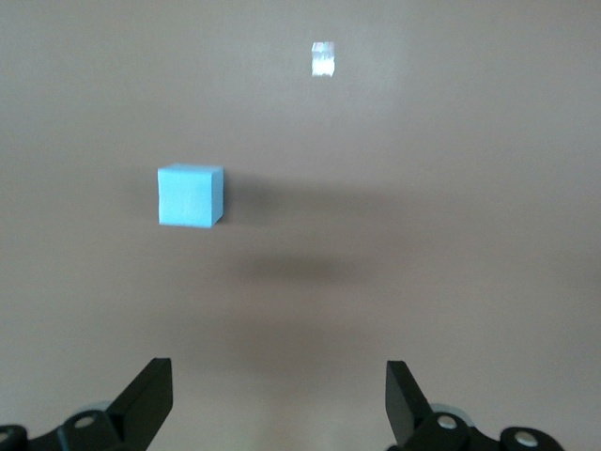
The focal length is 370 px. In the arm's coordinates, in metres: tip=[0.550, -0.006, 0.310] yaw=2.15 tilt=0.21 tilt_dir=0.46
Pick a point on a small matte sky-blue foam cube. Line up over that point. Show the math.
Small matte sky-blue foam cube: pixel (191, 190)
Where the gripper would land: (301, 205)
Gap right in the image ≈ -0.121 m
Gap up in the image ≈ 0.032 m
Image right, in the arm's axes = (cos(yaw), sin(yaw)) = (cos(2.15), sin(2.15)) = (-0.547, 0.837)
Image up, in the arm's axes = (-sin(yaw), cos(yaw)) = (-0.837, -0.547)
Move = gap right × image right + gap up × image up = -0.121 × (-0.547, 0.837) + 0.032 × (-0.837, -0.547) = (0.039, -0.119) m
New position = tip + move = (0.550, -0.006) + (0.039, -0.119) = (0.589, -0.125) m
Length of the move = √(0.039² + (-0.119)²) = 0.125 m
Already lined up (within 0.02 m)? 0.125 ≥ 0.02, so no
